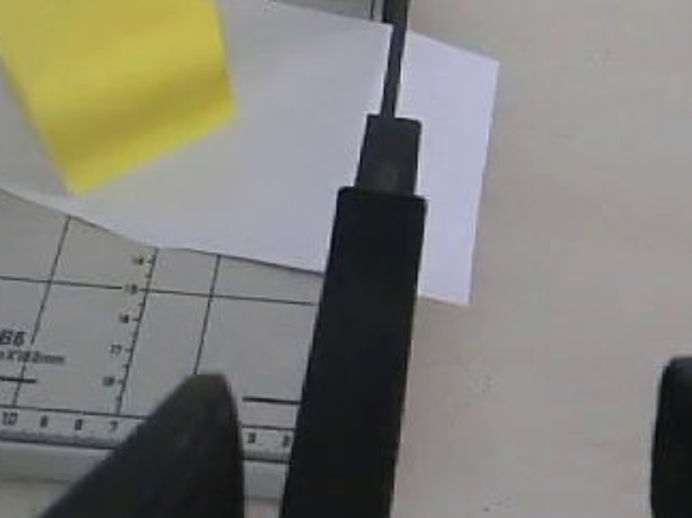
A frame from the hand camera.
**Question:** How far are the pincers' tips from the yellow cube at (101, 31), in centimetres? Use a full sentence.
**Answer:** The separation between the fingertips and the yellow cube at (101, 31) measures 22.9cm.

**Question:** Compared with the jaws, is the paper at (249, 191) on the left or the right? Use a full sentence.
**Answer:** In this image, the paper at (249, 191) sits on the gripper's left.

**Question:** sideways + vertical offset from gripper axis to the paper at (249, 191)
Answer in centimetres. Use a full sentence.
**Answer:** It's 6.4cm to the left and 6.0cm down in the gripper's frame.

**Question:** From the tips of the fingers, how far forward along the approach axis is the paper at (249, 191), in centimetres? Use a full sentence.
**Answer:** The paper at (249, 191) lies ahead of the gripper tips, along the gripper axis, by 22.6cm.

